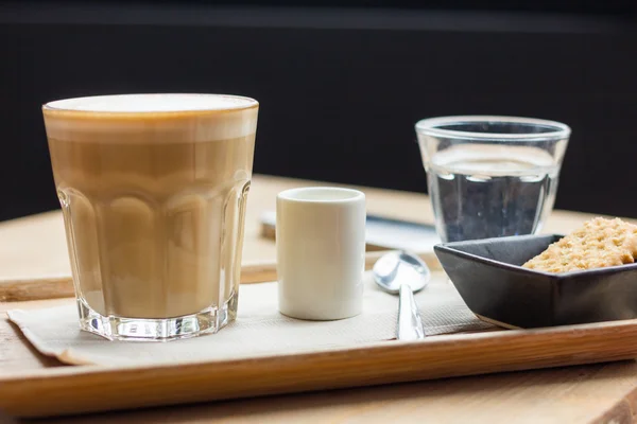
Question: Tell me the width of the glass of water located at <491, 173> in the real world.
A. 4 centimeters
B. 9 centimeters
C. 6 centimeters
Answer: C

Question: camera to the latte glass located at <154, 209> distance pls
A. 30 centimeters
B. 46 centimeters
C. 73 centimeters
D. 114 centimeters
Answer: B

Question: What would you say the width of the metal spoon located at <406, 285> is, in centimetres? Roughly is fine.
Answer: 2 centimeters

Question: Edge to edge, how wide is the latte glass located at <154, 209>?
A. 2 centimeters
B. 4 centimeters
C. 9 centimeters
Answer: C

